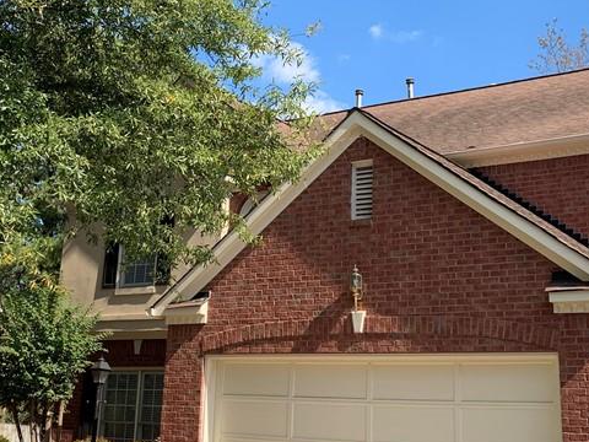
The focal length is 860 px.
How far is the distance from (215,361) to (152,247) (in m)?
3.43

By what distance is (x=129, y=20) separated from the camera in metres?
9.67

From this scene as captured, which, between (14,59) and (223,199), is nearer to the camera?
(14,59)

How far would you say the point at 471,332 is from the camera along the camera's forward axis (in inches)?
448

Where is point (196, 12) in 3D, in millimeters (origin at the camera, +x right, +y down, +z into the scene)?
(-1125, -2398, 9739)

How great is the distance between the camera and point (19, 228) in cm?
870

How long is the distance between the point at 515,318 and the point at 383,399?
225 centimetres

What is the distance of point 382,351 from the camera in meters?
12.0

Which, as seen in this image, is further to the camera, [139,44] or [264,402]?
[264,402]

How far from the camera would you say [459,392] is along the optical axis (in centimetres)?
1160

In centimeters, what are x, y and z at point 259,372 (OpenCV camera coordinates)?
(-54, 228, 1324)

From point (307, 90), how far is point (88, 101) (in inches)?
114

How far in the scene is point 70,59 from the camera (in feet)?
32.2

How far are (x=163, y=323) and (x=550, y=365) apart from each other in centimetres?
926

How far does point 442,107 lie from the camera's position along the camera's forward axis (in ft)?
61.1

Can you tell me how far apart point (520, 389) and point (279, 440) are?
3.70 metres

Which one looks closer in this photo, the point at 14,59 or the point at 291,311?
the point at 14,59

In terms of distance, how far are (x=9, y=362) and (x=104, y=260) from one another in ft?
16.0

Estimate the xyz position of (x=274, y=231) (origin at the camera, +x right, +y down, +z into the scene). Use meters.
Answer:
(-0.32, 0.15, 13.33)

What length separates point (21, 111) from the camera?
8597mm

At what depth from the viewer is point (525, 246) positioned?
11.2m

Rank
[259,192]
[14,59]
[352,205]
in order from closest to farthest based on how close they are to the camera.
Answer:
[14,59], [352,205], [259,192]

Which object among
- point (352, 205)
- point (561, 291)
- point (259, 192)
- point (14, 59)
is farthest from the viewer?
point (259, 192)
